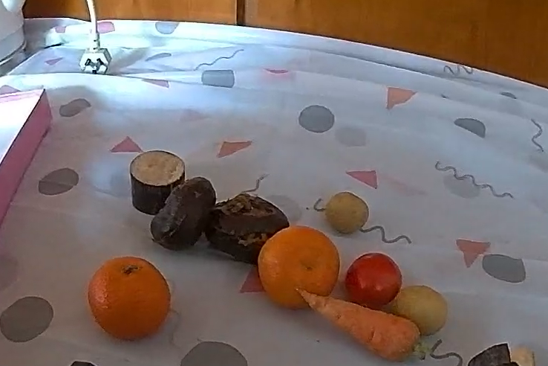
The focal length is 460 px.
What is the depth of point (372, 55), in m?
0.474
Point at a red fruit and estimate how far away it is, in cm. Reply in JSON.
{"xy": [373, 280], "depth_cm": 22.8}
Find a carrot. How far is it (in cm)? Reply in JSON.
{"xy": [367, 324], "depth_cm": 20.8}
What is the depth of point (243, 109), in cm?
38.6
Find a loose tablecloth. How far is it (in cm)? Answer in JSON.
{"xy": [527, 231], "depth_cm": 30.1}
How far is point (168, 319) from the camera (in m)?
0.217
